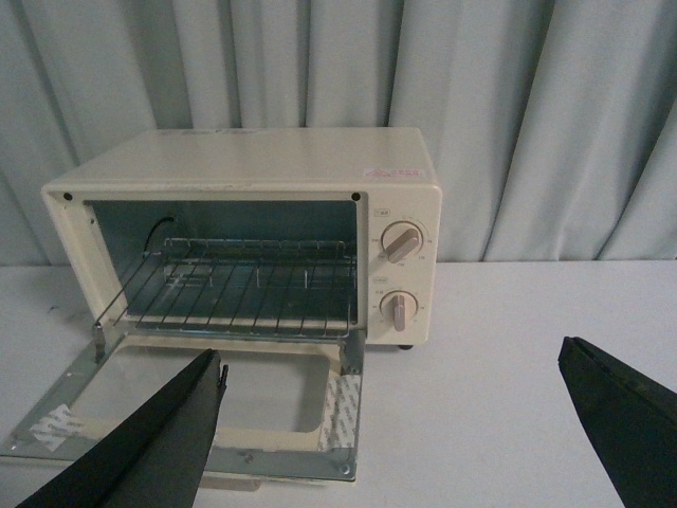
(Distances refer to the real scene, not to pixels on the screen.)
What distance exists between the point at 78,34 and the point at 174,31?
10.2 cm

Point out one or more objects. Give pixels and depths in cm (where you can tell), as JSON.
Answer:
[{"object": "door", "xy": [264, 397], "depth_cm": 41.7}, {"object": "oven", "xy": [266, 160]}]

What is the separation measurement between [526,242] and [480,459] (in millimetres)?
352

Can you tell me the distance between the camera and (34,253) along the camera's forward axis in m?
0.637

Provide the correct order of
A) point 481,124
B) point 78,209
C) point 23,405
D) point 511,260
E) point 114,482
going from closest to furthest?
point 114,482
point 78,209
point 23,405
point 481,124
point 511,260

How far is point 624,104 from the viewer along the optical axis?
49.5 centimetres

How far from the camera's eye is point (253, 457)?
0.345 meters

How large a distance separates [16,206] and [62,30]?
270mm

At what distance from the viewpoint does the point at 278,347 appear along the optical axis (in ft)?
1.505

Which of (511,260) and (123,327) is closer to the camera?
(123,327)

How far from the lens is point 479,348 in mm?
472

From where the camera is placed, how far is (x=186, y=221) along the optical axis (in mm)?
573

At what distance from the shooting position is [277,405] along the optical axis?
40.8 cm

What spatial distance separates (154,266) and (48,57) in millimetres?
268

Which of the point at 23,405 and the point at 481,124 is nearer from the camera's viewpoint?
the point at 23,405

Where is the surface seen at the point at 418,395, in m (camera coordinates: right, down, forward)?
(0.078, 0.135, 0.418)

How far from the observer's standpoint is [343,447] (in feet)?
1.160

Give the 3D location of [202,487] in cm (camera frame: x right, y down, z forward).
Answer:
(-11.2, 18.7, 34.2)
